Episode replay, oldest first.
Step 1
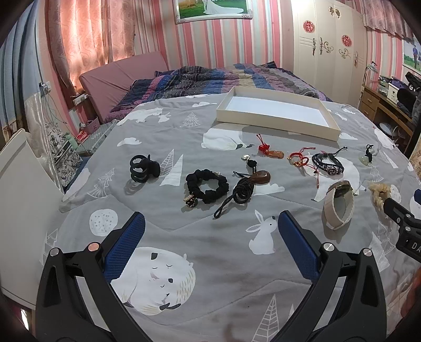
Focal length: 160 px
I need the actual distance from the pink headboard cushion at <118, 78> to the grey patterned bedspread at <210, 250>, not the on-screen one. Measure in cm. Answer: Approx. 197.5 cm
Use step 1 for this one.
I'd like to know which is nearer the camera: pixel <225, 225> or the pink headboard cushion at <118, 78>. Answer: Pixel <225, 225>
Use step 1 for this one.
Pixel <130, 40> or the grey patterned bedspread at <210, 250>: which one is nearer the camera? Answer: The grey patterned bedspread at <210, 250>
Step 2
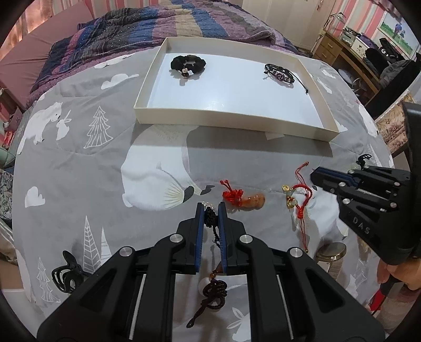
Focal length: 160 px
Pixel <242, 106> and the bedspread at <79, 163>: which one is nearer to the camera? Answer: The bedspread at <79, 163>
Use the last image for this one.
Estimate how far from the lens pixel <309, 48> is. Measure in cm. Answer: Approx. 195.8 cm
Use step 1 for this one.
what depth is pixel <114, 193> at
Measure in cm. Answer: Approx. 25.5 cm
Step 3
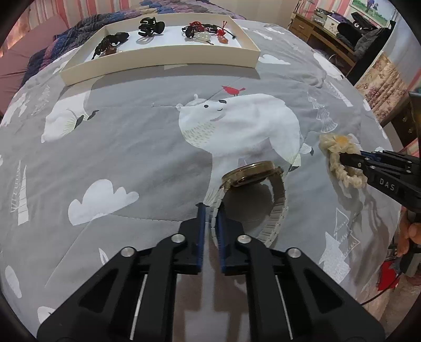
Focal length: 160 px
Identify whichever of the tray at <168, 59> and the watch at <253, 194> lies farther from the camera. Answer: The tray
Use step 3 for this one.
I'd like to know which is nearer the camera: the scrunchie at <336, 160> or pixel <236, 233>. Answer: Pixel <236, 233>
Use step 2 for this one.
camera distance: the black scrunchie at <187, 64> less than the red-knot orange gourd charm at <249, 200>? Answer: Nope
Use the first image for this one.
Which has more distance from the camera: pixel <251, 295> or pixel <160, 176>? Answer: Pixel <160, 176>
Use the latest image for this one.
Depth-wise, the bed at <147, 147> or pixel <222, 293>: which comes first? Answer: Pixel <222, 293>
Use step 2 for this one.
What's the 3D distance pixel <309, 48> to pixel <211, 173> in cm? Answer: Approx. 334.2 cm
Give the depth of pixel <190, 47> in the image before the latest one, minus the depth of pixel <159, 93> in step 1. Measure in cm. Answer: -112.4 cm
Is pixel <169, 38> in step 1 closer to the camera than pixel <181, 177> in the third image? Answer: Nope
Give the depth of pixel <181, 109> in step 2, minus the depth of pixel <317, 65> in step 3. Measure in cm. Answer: -10.0 cm
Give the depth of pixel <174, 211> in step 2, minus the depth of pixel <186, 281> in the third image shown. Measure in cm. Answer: 7.0 cm
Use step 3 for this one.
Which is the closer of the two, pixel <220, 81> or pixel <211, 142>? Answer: Pixel <211, 142>
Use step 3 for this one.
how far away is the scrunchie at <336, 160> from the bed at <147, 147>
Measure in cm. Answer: Approx. 21.2 cm
